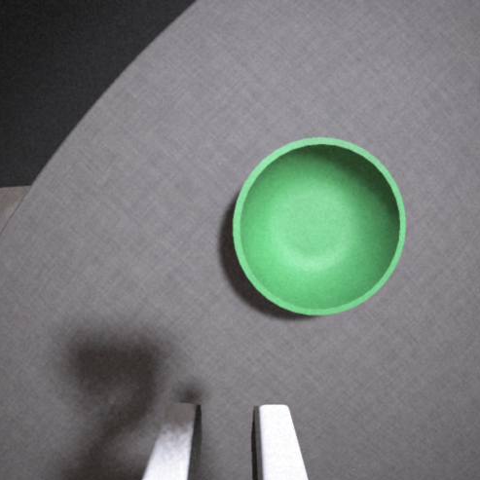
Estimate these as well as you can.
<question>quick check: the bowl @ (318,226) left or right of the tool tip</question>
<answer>Right.</answer>
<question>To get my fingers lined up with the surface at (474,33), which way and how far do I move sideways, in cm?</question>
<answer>Right 14.9 centimetres.</answer>
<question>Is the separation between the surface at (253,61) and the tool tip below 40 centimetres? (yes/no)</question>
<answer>Yes.</answer>
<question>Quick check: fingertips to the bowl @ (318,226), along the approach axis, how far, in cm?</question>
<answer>10.9 centimetres.</answer>
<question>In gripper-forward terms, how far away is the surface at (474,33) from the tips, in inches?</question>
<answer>5.3 inches.</answer>
